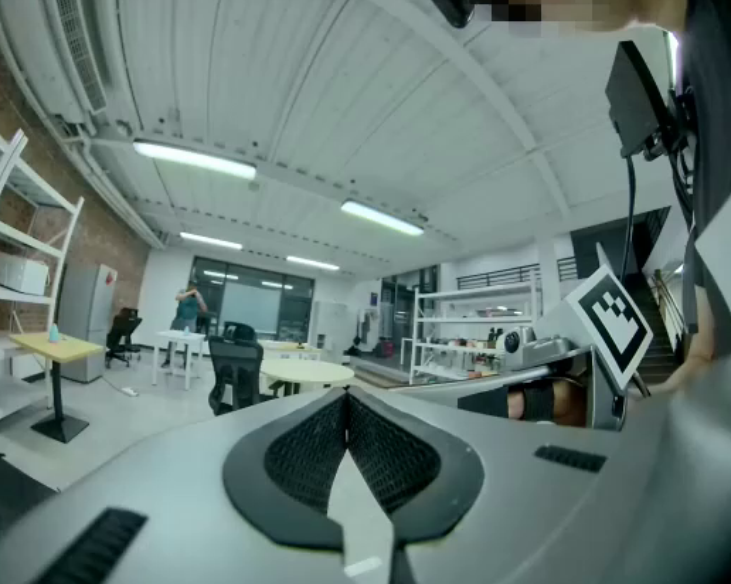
In this picture, how far from the camera is the point at <322, 121>?
Answer: ~1.56 m
how far behind the point at <191, 397>, depth-wise, is the point at <286, 333>?
Answer: ~3.51 m
the depth at the point at <231, 274>?
Answer: ~5.11 m
Can you measure the point at <211, 267> to the point at <322, 121>?
Answer: ~5.09 m
How far away from the viewer does the point at <228, 150> sit?
Answer: ~1.79 m
how far is it the point at <323, 200> to the point at <228, 150>
Answer: ~1.26 m
Distance of the point at <323, 200> from the lens?
Answer: ~2.45 m
Find the distance between the point at <231, 274> and the point at <286, 333>.
Answer: ~2.27 m
